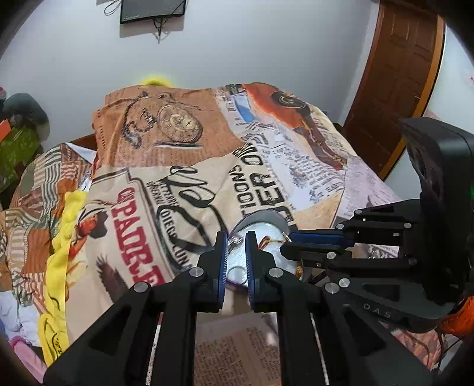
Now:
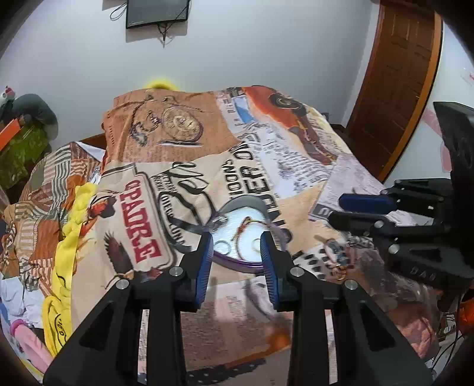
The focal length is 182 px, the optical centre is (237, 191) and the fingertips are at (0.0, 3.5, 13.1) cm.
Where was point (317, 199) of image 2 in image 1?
[336, 210]
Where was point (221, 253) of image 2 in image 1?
[237, 282]
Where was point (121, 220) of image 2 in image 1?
[114, 242]
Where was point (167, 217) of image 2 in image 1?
[169, 237]
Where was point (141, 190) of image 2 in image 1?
[136, 203]
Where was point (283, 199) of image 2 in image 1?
[300, 211]
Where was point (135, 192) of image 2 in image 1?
[130, 206]
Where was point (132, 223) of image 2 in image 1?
[128, 246]
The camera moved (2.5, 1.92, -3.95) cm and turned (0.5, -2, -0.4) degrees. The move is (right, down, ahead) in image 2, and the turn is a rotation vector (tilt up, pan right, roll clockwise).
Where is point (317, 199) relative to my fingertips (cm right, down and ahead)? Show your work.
In image 1: (336, 210)
Lens distortion: too large to triangulate
Depth ≈ 27.0 cm
Right of the camera ≈ 12.7 cm
Down from the camera ≈ 1.2 cm
From the fingertips = (right, down, depth) − fingertips = (12.7, 1.2, 27.0) − (0.0, 3.5, 13.1) = (12.7, -2.3, 13.9) cm
Between the fingers? no
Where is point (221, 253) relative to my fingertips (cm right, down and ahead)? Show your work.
In image 1: (237, 282)
Lens distortion: too large to triangulate
Depth ≈ 20.5 cm
Right of the camera ≈ -1.9 cm
Down from the camera ≈ 7.3 cm
From the fingertips = (right, down, depth) − fingertips = (-1.9, 7.3, 20.5) − (0.0, 3.5, 13.1) = (-1.9, 3.8, 7.4) cm
Between the fingers? no
